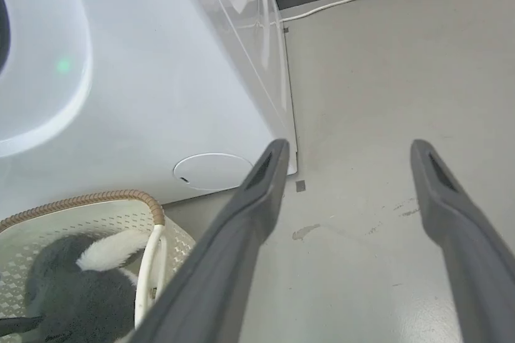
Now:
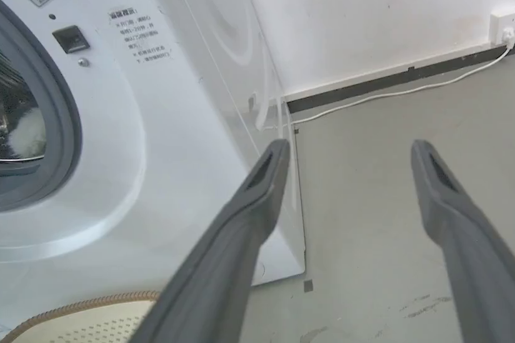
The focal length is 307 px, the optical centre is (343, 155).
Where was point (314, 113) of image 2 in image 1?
[306, 9]
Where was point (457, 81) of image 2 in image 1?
out of view
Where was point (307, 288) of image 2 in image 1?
[300, 188]
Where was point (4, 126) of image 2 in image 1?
out of view
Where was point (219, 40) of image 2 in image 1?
out of view
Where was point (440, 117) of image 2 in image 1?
[448, 17]
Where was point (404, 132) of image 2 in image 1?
[407, 32]
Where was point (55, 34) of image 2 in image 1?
out of view
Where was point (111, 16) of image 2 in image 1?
out of view
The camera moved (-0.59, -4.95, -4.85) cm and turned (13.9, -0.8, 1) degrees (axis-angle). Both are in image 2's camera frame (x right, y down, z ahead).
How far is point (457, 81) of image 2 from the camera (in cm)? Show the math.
In image 1: out of view, so can't triangulate
Depth: about 96.4 cm
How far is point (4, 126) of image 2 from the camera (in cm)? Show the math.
In image 1: out of view, so can't triangulate
Depth: about 46.8 cm
